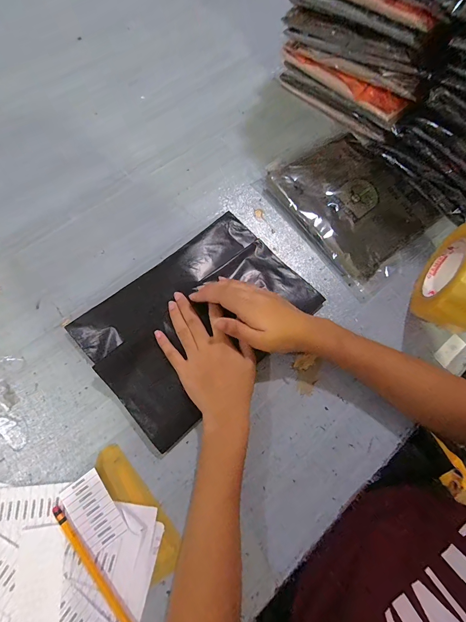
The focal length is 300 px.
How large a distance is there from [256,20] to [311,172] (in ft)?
2.31

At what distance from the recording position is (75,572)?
1.017 feet

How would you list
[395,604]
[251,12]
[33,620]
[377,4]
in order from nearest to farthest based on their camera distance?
[395,604] < [33,620] < [377,4] < [251,12]

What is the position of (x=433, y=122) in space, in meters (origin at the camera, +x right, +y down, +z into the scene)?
(0.289, -0.272, 0.429)

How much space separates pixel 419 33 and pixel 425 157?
159 millimetres

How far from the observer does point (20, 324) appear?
0.39 metres

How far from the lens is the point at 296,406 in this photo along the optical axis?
1.219 ft

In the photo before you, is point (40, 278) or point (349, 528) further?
point (40, 278)

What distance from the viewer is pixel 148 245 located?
437 mm

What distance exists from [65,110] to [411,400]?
67.8 cm

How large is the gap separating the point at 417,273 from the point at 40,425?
1.759 feet

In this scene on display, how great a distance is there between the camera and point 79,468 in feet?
1.11

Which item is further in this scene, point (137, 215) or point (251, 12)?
point (251, 12)

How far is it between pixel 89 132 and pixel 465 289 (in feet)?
1.94

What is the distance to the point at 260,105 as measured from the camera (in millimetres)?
539

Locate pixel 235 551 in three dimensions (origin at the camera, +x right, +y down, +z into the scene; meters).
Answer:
(0.003, 0.229, 0.295)

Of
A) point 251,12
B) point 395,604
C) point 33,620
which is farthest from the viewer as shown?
point 251,12

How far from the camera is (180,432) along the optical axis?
35.4 centimetres

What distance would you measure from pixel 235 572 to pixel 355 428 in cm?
19.5

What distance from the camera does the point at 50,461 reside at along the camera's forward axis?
34.2 cm

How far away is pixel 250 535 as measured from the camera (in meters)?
0.33

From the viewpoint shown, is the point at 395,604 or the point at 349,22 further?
the point at 349,22

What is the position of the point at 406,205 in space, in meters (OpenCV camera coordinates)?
(0.273, -0.166, 0.470)
